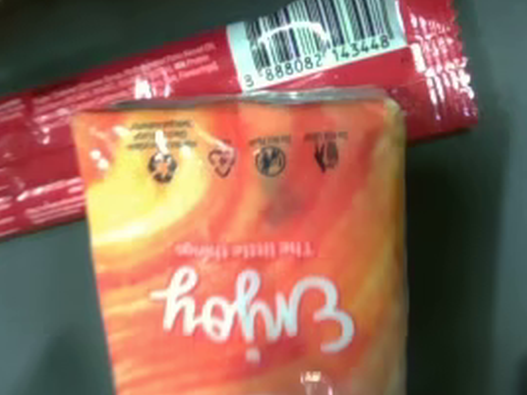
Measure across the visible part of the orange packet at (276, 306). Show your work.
Real span ≈ 5.0 cm
Opposite edges: (101, 309), (406, 305)
Apparent span = √((406 - 101)² + (309 - 305)²) = 305 px
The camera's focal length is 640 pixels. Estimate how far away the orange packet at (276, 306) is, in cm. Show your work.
Depth = focal length × real span / apparent span = 640 × 5.0 / 305 = 10.5 cm
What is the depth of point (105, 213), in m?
0.103
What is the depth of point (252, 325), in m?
0.101
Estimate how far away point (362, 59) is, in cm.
12.2
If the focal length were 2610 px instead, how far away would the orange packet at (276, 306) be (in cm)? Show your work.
Depth = focal length × real span / apparent span = 2610 × 5.0 / 305 = 42.8 cm
